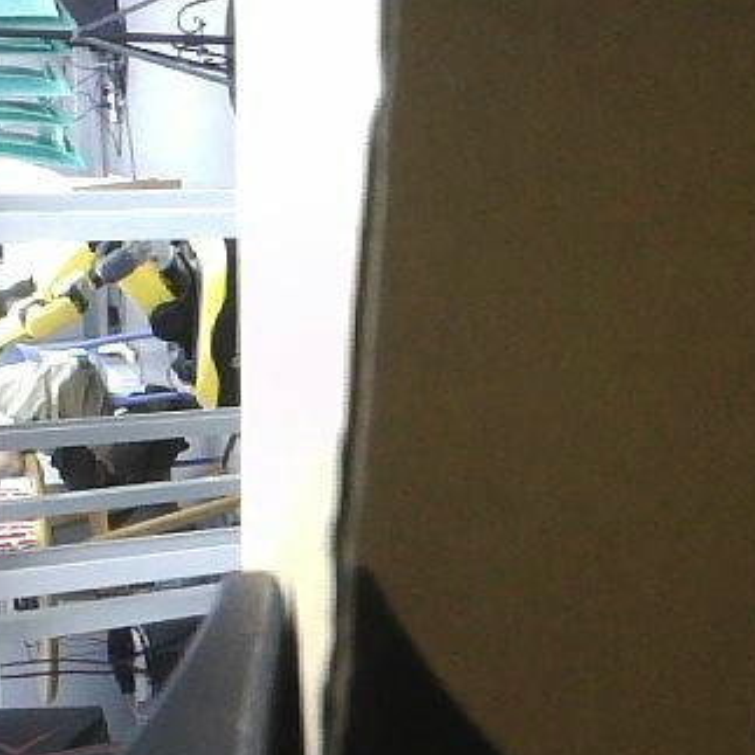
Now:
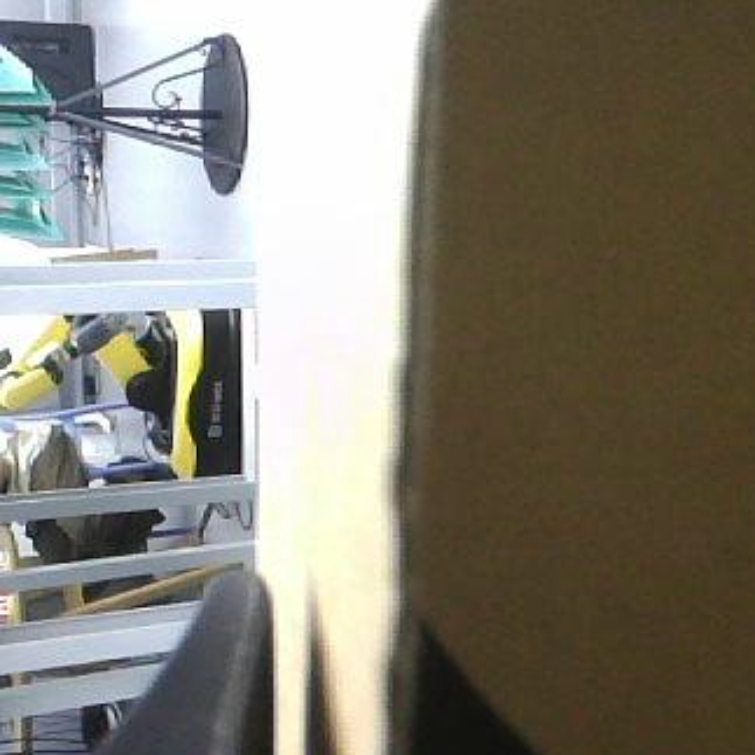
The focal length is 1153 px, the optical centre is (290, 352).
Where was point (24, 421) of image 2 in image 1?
[49, 351]
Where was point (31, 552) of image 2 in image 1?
[57, 480]
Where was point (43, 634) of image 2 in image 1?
[69, 558]
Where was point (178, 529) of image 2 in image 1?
[202, 458]
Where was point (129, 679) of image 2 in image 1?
[154, 602]
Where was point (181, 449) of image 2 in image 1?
[204, 380]
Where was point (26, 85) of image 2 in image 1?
[49, 9]
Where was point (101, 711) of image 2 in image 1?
[127, 634]
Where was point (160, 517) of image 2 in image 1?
[185, 446]
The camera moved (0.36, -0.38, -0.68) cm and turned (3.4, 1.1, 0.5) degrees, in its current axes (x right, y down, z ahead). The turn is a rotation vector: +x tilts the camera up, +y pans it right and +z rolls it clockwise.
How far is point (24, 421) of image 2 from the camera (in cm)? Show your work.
Match in image 1: (49, 351)
Lens distortion: small
Corrected for the turn = (49, 351) rotated by (-3.4, -1.1, -0.5) degrees = (26, 422)
Parallax in x = 26 - 24 = 2 px, too small to triangulate
Depth ≈ 339.5 cm
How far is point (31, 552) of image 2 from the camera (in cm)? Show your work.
Match in image 1: (57, 480)
Lens distortion: small
Corrected for the turn = (57, 480) rotated by (-3.4, -1.1, -0.5) degrees = (33, 553)
Parallax in x = 33 - 31 = 2 px, too small to triangulate
Depth ≈ 320.5 cm
